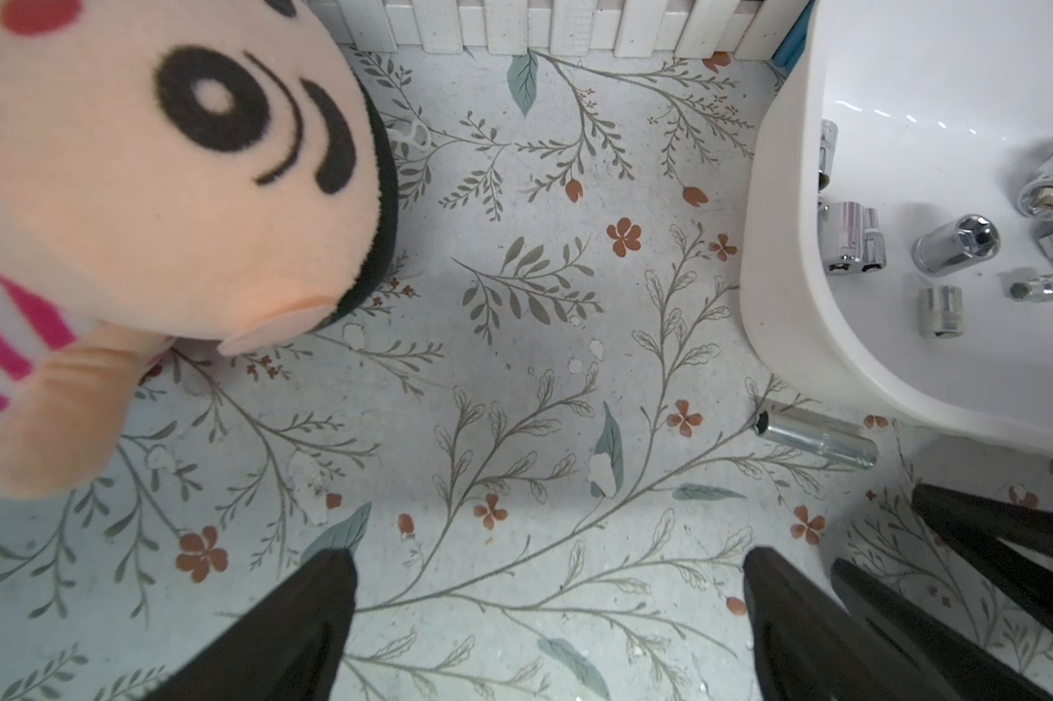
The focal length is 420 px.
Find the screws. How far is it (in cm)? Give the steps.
Position in the image: (956, 244)
Edge pixels: (947, 223), (964, 267)
Size in pixels = sqrt((964 - 947)^2 + (267 - 223)^2) = 47 px
True size ≈ 1.9 cm
Distance from the camera = focal length * true size / size in pixels = 420 * 1.9 / 47 = 17.0 cm
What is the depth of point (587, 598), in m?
0.160
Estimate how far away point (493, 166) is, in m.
0.192
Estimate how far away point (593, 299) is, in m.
0.182
